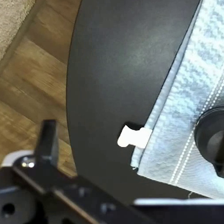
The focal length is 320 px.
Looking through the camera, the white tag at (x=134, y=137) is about 492 millimetres away.
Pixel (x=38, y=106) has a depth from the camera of 1297 millimetres.
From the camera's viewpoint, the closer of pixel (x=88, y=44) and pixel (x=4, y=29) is pixel (x=88, y=44).
